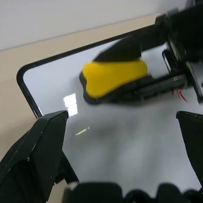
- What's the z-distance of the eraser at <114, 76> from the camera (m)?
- Depth: 0.138 m.
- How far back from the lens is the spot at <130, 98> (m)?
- 0.133 m, roughly.
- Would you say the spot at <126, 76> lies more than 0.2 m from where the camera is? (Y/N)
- N
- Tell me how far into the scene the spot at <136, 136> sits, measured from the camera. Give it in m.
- 0.143 m or so.
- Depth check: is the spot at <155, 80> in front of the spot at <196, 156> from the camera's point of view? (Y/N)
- N
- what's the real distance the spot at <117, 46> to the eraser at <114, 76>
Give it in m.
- About 0.024 m apart.
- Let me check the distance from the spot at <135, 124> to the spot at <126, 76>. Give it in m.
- Just about 0.043 m.
